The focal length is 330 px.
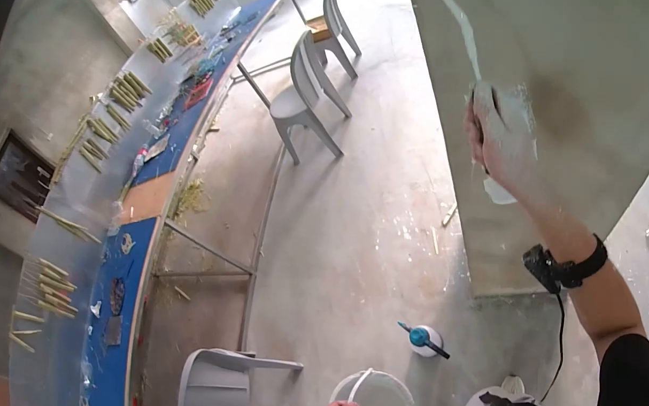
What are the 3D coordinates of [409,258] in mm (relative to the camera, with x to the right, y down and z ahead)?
(445, 294, 1681)

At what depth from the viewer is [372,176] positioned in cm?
206.4

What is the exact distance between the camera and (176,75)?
238.4 cm

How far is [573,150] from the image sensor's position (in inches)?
19.51

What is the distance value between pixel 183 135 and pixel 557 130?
5.868 ft

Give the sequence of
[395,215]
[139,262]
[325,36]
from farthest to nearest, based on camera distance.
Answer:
[325,36], [395,215], [139,262]

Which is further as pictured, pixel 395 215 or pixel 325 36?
pixel 325 36

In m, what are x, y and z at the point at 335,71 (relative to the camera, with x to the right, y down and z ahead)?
(0.045, -1.205, 2.873)

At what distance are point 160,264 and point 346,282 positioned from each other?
178.6 centimetres

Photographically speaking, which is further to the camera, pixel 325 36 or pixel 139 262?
pixel 325 36

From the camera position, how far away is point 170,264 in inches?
100.18

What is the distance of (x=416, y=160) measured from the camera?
2.044 m

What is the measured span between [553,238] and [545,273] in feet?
0.240

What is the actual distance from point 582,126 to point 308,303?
163.2 cm

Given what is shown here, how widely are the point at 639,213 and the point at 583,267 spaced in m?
1.679

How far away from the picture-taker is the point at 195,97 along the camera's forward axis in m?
1.961

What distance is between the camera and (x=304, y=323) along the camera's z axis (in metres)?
1.759

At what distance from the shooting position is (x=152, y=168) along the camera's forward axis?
1.735 meters

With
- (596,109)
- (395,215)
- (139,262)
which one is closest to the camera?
(596,109)

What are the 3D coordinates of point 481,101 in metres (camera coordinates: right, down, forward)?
(0.156, -0.110, 0.302)

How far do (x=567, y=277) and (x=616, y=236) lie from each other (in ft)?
5.201

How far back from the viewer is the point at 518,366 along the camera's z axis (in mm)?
1166
